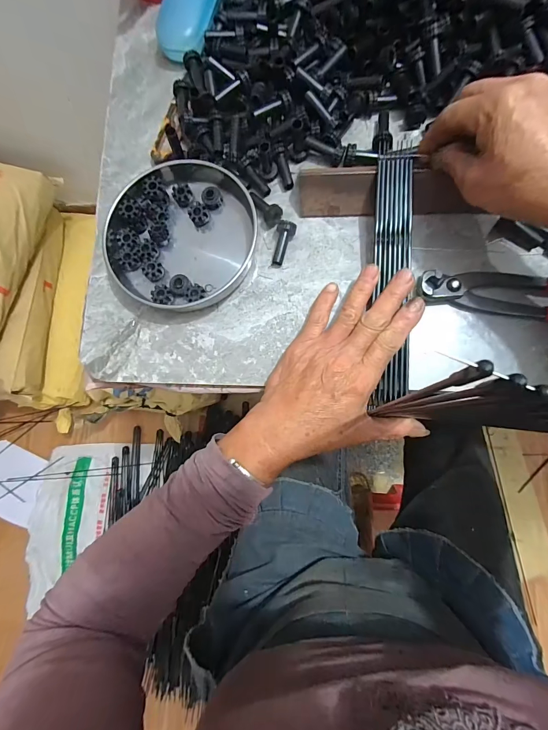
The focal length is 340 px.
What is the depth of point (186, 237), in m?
0.306
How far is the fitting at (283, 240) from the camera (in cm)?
31.0
